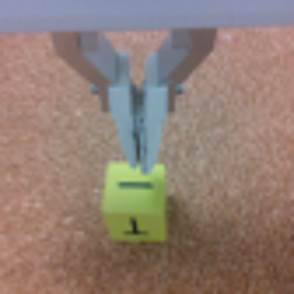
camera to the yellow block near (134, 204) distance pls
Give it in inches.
The yellow block near (134, 204) sits about 8.0 inches away.
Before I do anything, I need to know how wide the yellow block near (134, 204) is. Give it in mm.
Around 35 millimeters, I'd say.
